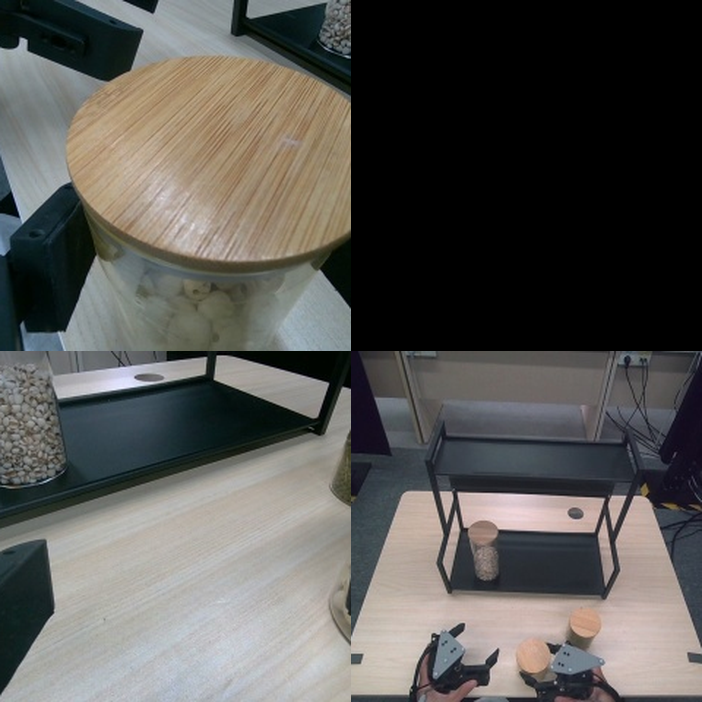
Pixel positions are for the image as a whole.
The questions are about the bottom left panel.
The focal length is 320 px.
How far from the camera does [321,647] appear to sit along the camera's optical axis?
0.497 ft

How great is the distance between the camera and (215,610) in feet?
0.543

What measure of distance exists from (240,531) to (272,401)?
11.64 inches

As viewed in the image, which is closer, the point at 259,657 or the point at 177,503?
the point at 259,657

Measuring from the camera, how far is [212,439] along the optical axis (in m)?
0.305

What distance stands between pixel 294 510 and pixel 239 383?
338 mm

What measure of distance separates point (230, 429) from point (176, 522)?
154mm

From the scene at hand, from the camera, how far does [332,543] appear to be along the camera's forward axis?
0.696 feet

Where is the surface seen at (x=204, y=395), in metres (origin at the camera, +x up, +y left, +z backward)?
(0.170, -0.037, -0.411)

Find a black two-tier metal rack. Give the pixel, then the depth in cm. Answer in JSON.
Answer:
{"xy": [119, 432], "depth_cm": 31.1}

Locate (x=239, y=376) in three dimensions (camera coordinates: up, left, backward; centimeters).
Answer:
(25.3, -10.7, -53.4)

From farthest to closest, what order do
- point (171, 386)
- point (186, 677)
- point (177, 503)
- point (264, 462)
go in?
point (171, 386) > point (264, 462) > point (177, 503) > point (186, 677)

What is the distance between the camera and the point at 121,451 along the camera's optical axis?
279 millimetres

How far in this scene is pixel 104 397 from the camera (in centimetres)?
38.3

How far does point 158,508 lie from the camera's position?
0.235 meters

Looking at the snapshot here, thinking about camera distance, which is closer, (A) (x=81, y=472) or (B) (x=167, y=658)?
(B) (x=167, y=658)

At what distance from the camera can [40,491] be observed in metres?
0.223
